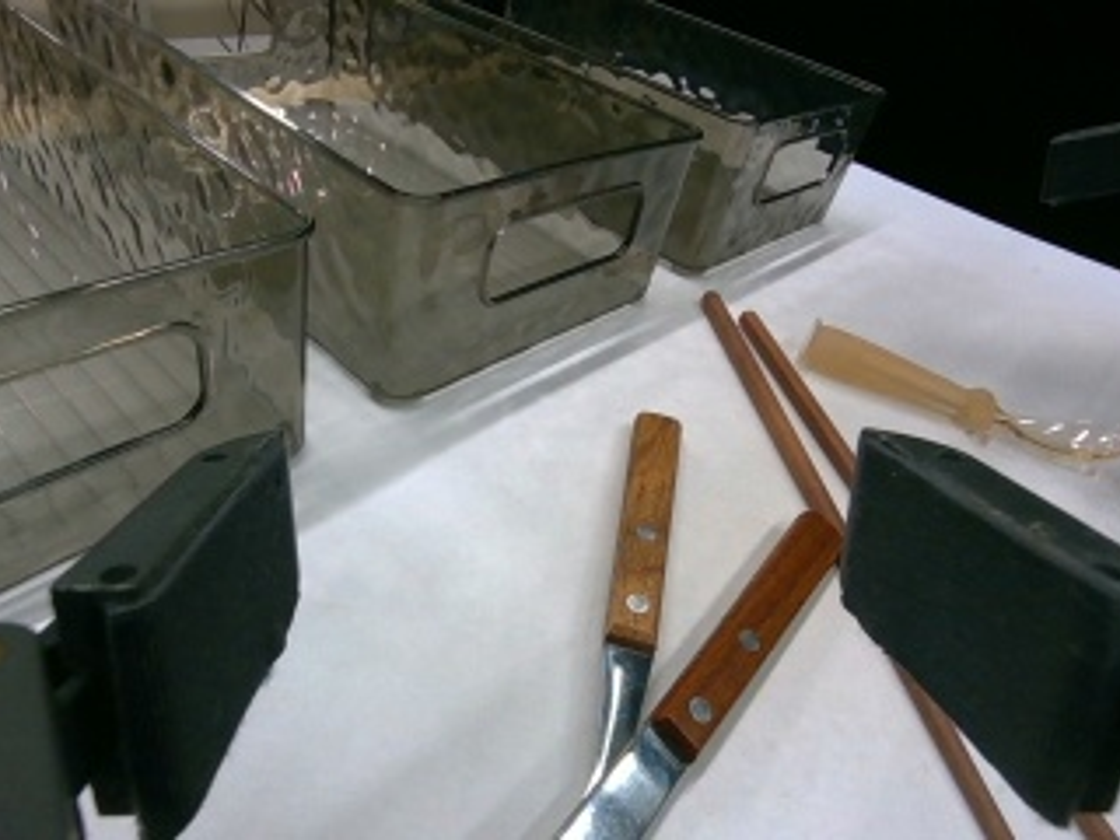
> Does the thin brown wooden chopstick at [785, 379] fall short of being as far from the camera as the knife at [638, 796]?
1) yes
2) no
2)
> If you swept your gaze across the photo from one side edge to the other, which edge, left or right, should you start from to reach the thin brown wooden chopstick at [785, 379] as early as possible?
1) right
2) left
1)
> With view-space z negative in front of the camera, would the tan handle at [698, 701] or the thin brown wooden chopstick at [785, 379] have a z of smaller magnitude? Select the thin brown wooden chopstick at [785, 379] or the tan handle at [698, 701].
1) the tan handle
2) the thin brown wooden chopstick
1)
